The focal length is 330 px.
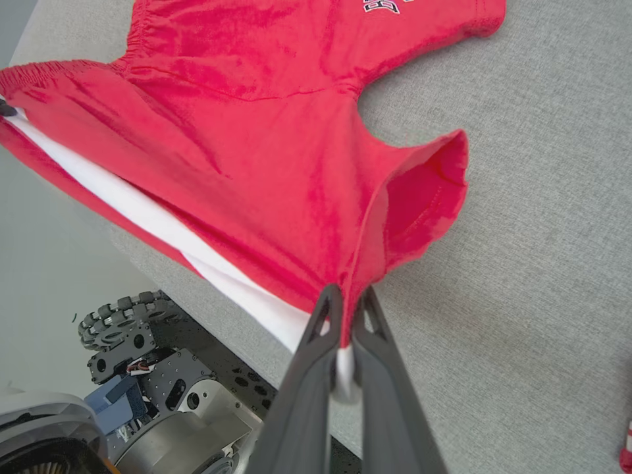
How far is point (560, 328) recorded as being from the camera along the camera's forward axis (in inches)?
6.50

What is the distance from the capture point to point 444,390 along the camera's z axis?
185 mm

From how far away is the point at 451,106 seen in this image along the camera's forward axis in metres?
0.199

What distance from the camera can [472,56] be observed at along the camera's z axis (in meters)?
0.200

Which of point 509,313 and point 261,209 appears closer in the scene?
point 509,313

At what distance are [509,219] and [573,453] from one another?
131 mm

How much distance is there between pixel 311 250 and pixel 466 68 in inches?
6.10

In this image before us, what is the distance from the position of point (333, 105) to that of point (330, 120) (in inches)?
0.49

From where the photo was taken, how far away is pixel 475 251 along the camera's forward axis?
0.184m

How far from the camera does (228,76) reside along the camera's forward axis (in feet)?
0.825

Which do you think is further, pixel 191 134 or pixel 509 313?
pixel 191 134

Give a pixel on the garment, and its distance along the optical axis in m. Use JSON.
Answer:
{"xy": [237, 131], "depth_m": 0.241}

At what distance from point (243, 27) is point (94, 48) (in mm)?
187

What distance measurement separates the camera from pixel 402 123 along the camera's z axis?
0.209 metres

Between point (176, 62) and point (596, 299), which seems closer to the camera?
point (596, 299)

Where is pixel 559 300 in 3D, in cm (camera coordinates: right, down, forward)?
(13.4, 3.5, 16.7)

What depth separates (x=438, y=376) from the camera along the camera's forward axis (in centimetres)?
18.7

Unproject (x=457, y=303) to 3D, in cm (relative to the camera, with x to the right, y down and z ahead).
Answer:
(8.4, 3.9, 18.6)
